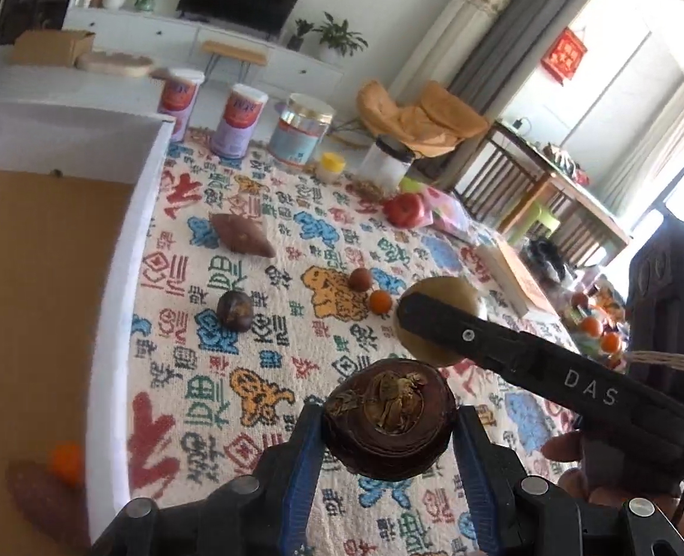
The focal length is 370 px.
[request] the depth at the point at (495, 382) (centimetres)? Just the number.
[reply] 47.5
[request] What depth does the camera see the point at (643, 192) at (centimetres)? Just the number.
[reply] 248.4
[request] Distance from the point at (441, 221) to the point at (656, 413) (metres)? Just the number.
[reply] 0.659
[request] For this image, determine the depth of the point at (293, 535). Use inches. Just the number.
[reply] 2.5
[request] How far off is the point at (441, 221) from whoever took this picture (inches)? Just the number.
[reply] 28.8
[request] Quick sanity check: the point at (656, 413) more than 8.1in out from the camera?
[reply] No
